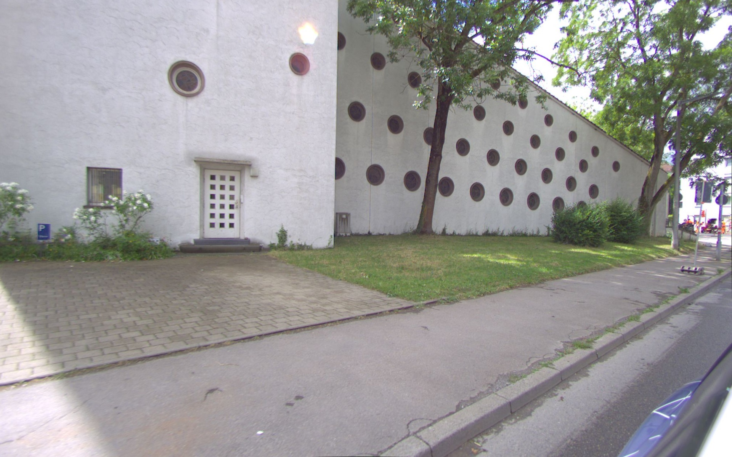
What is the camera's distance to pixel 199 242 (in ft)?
36.4

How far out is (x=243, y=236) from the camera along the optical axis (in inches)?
464

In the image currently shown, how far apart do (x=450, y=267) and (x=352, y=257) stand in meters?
2.81

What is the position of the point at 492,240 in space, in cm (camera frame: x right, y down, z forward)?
(561, 69, 1616)

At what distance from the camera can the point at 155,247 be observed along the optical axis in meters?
10.4

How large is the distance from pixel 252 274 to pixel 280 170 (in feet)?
16.1

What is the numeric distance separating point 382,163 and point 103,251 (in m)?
12.1

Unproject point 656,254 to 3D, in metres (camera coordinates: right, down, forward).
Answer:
(12.14, 1.22, 15.55)

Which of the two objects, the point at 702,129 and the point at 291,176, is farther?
the point at 702,129

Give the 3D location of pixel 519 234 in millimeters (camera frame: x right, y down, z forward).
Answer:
(8915, 580, 21350)

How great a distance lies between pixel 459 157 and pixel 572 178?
27.5 ft

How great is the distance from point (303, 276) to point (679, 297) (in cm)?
750

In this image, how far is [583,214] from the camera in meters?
16.6

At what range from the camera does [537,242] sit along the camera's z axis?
16.1m

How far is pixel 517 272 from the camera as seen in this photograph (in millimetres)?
8835

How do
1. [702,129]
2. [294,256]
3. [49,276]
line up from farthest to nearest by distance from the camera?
[702,129]
[294,256]
[49,276]

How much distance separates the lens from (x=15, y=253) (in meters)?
8.37

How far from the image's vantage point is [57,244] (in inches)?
341

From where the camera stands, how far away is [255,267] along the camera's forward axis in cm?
870

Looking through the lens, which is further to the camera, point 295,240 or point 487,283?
point 295,240

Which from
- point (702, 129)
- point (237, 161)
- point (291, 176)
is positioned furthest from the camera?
point (702, 129)

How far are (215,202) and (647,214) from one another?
23.5 m

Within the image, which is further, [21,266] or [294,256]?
[294,256]
